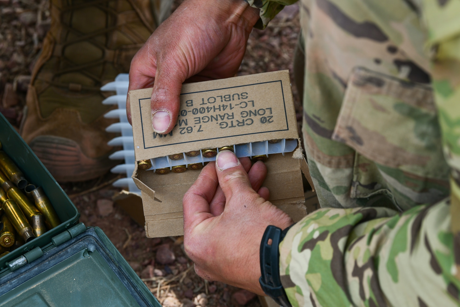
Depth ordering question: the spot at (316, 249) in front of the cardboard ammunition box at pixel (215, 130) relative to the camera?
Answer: yes
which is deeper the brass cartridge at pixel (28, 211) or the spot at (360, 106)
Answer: the brass cartridge at pixel (28, 211)
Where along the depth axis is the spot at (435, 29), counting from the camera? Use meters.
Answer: 0.249 meters
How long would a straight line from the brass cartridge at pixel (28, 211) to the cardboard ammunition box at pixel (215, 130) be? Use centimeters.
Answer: 18.6 centimeters
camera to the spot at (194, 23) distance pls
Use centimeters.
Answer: 46.5 centimeters
